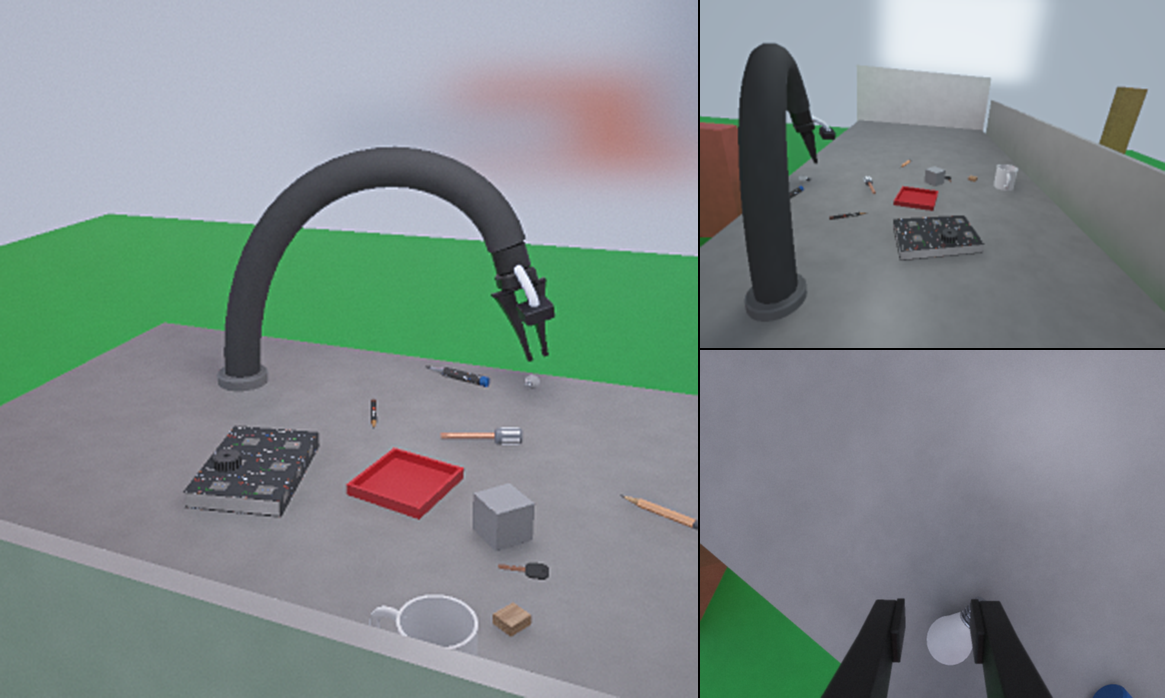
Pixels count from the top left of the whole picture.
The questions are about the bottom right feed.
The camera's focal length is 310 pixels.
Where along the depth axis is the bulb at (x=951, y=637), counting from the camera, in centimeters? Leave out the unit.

14.2

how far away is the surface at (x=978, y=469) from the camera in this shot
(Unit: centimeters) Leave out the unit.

14.9

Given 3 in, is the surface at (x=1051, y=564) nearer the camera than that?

no

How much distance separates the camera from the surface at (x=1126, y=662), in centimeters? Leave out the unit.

14.3

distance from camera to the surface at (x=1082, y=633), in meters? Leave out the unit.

0.146

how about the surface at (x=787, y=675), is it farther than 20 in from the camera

yes

